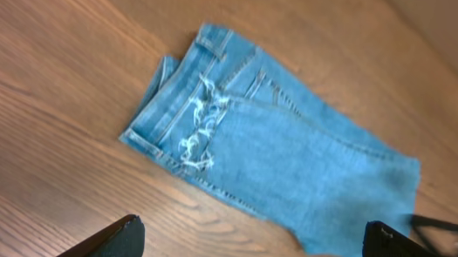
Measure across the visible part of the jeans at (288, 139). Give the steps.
True size ≈ 23.2 cm
Opposite edges: (244, 211), (316, 95)
Apparent size = √((316 − 244)² + (211 − 95)²) = 137 px
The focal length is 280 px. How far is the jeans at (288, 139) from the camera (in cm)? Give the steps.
Distance from the camera = focal length × true size / apparent size = 280 × 23.2 / 137 = 47.4 cm
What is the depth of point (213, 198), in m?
0.43
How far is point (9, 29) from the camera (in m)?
0.37
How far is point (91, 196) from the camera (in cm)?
38.0
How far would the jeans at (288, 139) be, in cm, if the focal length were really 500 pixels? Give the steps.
Distance from the camera = focal length × true size / apparent size = 500 × 23.2 / 137 = 84.7 cm
